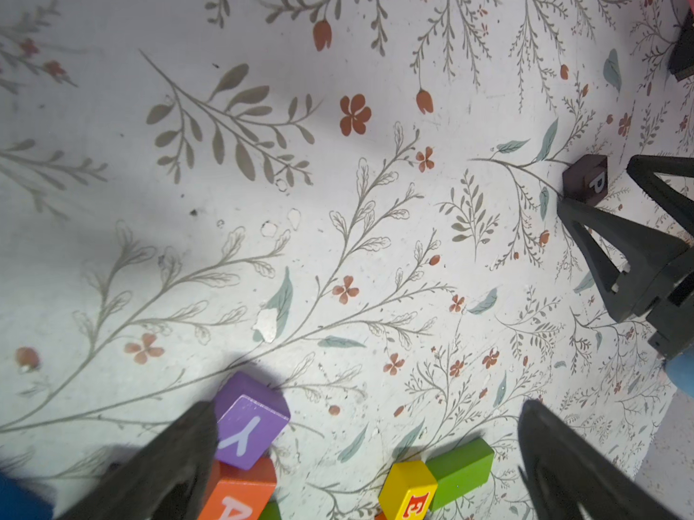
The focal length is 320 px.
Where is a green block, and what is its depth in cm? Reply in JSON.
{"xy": [462, 467], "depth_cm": 23.5}
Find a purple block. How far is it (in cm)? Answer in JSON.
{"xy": [251, 408], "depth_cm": 13.7}
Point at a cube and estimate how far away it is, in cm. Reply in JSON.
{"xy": [585, 178], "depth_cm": 22.1}
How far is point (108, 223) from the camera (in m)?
0.11
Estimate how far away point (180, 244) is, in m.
0.12
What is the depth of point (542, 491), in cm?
8.2
